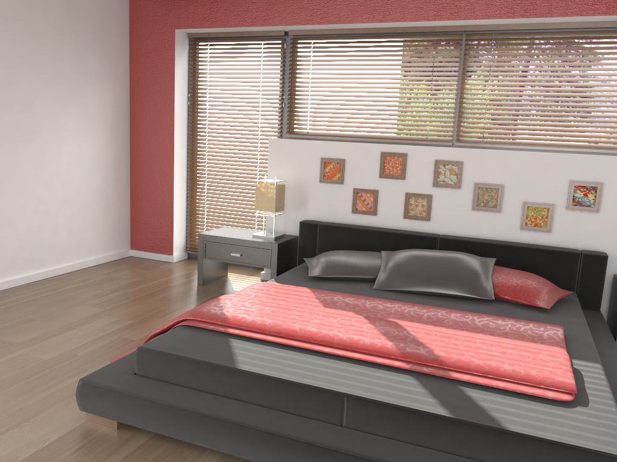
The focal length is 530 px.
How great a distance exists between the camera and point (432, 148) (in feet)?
12.8

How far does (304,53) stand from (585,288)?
2.79 m

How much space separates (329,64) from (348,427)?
3252 millimetres

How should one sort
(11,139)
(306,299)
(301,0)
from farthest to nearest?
(301,0) > (11,139) > (306,299)

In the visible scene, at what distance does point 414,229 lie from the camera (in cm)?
405

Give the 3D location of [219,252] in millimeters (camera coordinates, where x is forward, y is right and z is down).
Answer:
(4209, -700, 168)

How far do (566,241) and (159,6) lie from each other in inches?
152

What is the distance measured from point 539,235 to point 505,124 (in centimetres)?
90

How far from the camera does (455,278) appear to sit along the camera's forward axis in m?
3.19

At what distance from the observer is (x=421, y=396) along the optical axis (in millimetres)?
1926

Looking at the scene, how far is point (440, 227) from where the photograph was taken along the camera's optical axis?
156 inches

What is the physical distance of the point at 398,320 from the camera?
105 inches

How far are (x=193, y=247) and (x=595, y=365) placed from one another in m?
3.74

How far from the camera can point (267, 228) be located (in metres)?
4.51

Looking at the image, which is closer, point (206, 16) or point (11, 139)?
point (11, 139)

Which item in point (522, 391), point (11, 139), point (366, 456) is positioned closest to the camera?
point (366, 456)

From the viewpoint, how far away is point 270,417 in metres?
1.96

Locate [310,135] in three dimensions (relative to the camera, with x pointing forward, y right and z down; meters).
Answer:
(4.58, 0.01, -0.82)

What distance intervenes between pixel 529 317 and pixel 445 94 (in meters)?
1.99

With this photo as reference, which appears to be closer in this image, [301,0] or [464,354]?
[464,354]

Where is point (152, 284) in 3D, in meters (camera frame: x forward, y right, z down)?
(4.27, -1.25, 0.43)

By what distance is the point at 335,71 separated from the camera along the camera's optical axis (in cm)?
446

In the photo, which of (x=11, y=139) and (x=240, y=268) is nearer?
(x=11, y=139)
